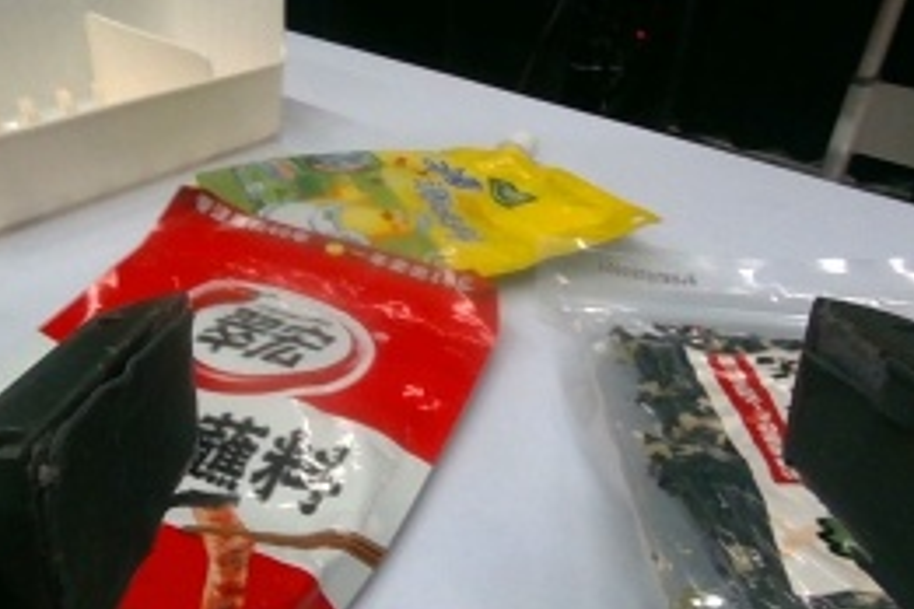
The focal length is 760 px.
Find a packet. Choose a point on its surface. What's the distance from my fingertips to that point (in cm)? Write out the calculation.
Where the fingertips would meet: pixel (475, 347), depth ≈ 11.2 cm
Packet: pixel (471, 208), depth ≈ 38.0 cm
Ahead = object depth - fingertip depth = 38.0 - 11.2 = 26.8 cm
Right of the fingertips ≈ 1.9 cm
Down from the fingertips ≈ -5.4 cm
Distance = √(ahead² + right² + down²) = √(26.8² + 1.9² + (-5.4)²) = 27.4 cm
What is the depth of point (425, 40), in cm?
163.0
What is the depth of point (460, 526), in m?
0.23
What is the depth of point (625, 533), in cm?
22.8
